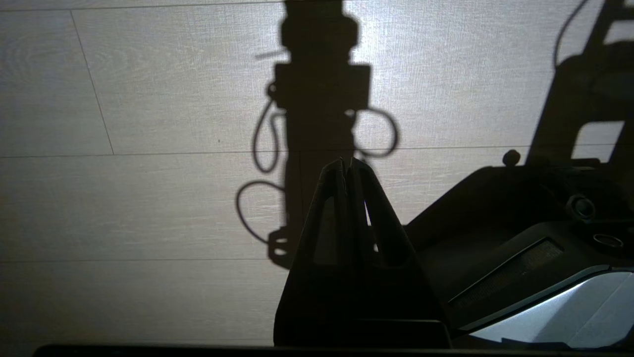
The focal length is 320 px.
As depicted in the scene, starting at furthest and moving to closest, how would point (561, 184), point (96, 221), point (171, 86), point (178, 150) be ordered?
point (96, 221), point (178, 150), point (171, 86), point (561, 184)

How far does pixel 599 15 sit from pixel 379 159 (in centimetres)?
32.4

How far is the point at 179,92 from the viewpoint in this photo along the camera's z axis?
449 mm

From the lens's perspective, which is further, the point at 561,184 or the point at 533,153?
the point at 533,153

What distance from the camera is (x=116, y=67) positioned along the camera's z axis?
438 millimetres

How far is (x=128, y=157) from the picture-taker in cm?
49.2

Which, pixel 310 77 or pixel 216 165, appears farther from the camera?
pixel 216 165

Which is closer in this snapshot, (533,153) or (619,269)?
(619,269)

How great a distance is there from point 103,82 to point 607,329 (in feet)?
2.107

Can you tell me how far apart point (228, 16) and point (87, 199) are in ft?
1.232

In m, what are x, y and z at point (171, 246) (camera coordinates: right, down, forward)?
(-0.255, 0.111, 0.559)

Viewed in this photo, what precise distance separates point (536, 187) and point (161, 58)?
1.811 feet

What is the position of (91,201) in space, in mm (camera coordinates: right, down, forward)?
(-374, 31, 527)

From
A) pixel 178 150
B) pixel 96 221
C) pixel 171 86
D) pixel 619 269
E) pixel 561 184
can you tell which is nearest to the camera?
pixel 619 269

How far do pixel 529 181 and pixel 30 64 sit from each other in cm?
73.6

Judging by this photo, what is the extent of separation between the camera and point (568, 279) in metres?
0.271

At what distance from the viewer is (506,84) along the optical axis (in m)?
0.438

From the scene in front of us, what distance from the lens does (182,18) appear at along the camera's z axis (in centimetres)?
41.1

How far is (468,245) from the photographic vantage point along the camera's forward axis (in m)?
0.476

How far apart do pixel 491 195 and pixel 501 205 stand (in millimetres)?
27

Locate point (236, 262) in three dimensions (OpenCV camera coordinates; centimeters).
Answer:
(-14.4, 14.2, 56.8)

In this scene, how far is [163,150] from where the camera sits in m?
0.486

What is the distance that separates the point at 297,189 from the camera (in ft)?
1.660
